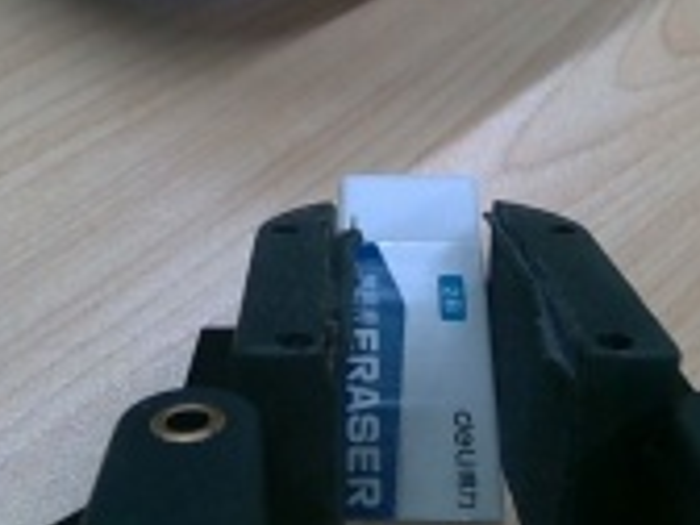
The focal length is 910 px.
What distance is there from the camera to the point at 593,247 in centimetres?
9.3

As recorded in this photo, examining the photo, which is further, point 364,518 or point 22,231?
point 22,231

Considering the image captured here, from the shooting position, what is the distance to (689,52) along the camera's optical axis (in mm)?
176

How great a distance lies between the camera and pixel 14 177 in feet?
0.498

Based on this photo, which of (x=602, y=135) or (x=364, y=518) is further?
(x=602, y=135)

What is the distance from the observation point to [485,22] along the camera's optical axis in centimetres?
17.8

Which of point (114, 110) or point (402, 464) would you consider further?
point (114, 110)

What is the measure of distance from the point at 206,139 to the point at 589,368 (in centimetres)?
10.0

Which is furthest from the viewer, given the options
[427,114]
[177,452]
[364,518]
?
[427,114]

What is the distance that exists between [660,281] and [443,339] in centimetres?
6.3

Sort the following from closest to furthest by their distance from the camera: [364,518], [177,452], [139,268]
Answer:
1. [177,452]
2. [364,518]
3. [139,268]

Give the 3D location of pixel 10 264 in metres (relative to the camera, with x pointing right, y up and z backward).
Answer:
(-0.054, 0.000, -0.143)

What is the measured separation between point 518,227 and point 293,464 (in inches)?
1.45

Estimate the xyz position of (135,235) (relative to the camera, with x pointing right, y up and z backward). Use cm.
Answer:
(-3.5, 0.5, -14.7)

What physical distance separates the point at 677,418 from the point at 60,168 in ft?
0.375

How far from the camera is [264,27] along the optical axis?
0.572ft

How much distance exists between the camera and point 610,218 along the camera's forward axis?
15.3cm

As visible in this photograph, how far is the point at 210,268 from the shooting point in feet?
0.474

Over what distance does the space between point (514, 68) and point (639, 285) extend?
50mm

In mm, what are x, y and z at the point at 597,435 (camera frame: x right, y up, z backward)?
(20, -14, -76)

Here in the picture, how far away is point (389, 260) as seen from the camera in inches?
4.09

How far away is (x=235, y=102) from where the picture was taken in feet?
0.537
